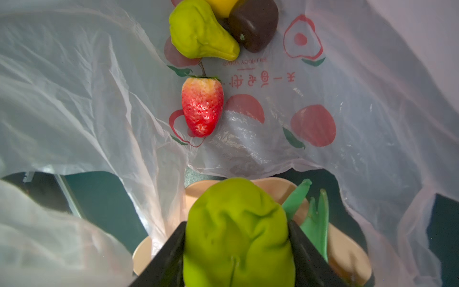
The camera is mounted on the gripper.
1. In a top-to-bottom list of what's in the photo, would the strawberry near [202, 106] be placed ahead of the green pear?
No
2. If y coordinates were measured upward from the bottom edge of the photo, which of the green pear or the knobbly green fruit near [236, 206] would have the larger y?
The green pear
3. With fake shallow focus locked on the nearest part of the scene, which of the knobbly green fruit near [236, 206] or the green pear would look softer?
The green pear
